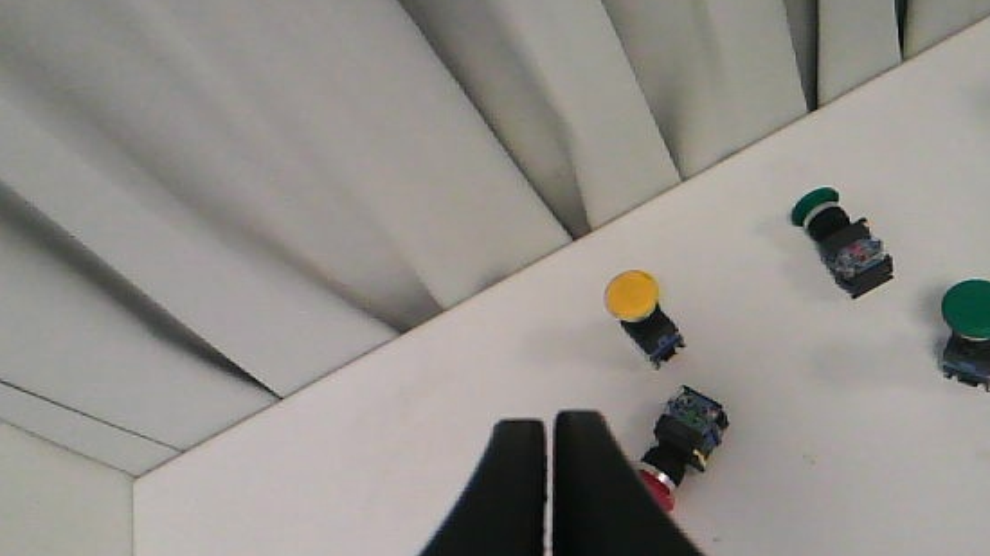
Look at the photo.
### If a robot sorting these two by position mixed up its rule and ordered them left-to-right instead of right-to-left, which comes first, the yellow cap at pixel (630, 295) or the green-capped button at pixel (978, 308)?
The yellow cap

### To check whether a tray fits between them, you run a ruler from the yellow cap at pixel (630, 295) toward the green-capped button at pixel (978, 308). Which way in the picture does it point, right or left?
Right

